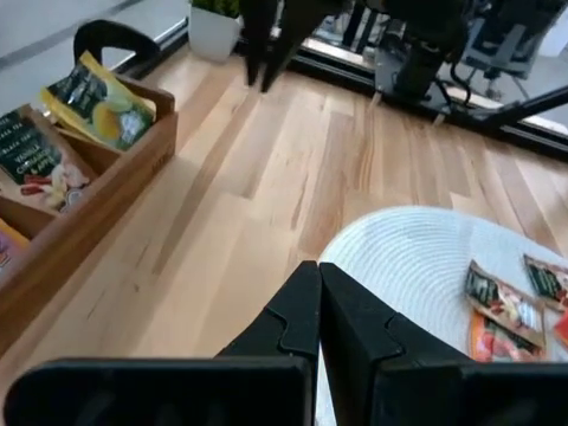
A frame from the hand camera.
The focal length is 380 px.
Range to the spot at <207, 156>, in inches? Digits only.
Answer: 15.8
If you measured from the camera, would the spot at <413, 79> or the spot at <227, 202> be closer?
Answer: spot at <227, 202>
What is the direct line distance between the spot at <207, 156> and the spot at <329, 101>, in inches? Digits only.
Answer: 9.8
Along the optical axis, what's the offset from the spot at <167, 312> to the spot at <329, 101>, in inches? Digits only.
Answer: 12.1
